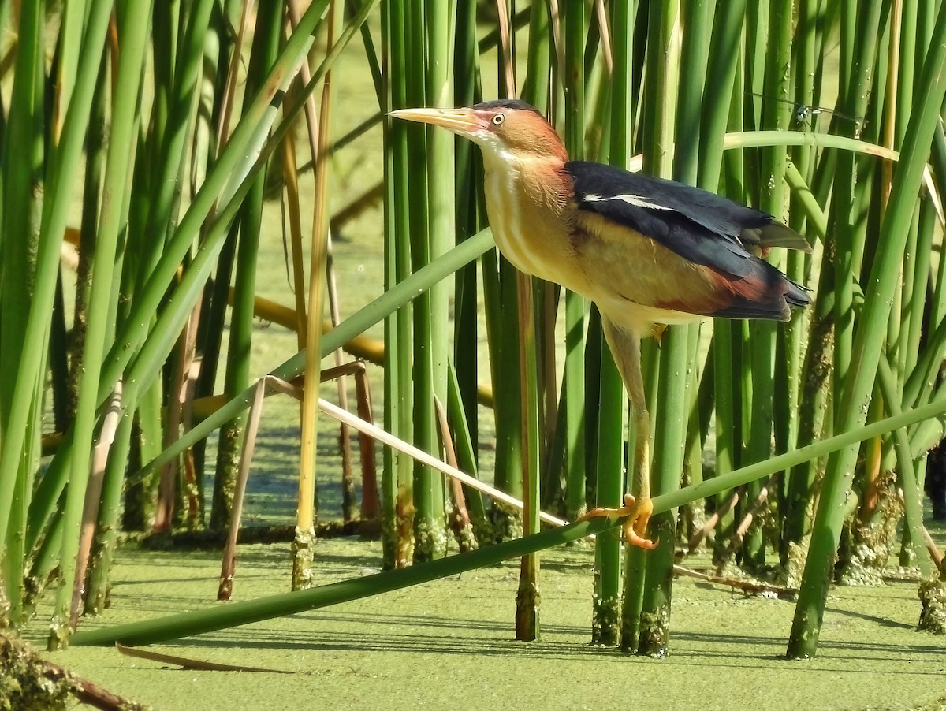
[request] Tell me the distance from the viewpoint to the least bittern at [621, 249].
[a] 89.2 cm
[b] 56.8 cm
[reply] [a] 89.2 cm
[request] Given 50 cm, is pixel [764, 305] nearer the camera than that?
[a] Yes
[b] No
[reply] [b] No
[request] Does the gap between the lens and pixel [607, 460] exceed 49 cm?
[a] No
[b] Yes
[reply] [b] Yes
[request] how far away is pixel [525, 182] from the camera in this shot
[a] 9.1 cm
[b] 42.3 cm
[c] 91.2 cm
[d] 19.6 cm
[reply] [c] 91.2 cm
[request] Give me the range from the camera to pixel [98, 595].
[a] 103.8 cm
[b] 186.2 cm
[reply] [a] 103.8 cm
